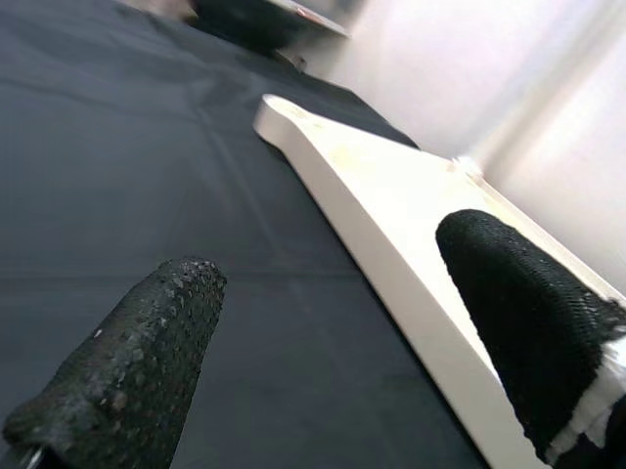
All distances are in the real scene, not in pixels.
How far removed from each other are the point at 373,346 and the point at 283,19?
32.02 inches

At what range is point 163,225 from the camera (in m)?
0.231

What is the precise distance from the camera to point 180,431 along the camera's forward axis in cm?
7.4

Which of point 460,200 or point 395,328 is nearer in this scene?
point 395,328

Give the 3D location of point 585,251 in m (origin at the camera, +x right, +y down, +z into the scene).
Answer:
(0.386, 0.025, 0.563)

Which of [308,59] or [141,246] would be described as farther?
[308,59]

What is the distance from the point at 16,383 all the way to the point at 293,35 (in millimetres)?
924

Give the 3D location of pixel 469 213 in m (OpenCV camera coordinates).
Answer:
(0.037, -0.005, 0.094)

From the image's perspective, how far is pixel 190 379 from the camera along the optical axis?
0.077 m

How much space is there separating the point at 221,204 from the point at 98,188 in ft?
0.253

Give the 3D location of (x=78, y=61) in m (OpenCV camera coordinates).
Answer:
(-0.215, -0.157, 0.353)

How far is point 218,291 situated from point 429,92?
2.530 feet

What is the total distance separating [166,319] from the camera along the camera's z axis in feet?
0.235

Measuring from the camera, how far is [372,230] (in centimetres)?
29.7

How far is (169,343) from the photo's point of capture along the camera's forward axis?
7.0 centimetres

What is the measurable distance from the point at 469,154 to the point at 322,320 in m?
0.539

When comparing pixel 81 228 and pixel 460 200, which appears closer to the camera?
pixel 81 228

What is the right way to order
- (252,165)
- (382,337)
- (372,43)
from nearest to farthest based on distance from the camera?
(382,337)
(252,165)
(372,43)

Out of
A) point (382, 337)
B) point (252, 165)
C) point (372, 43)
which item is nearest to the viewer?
point (382, 337)

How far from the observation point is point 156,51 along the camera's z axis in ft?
1.536

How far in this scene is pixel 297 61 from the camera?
1.004 metres

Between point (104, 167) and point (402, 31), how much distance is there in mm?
757

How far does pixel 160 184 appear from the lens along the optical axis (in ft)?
0.857
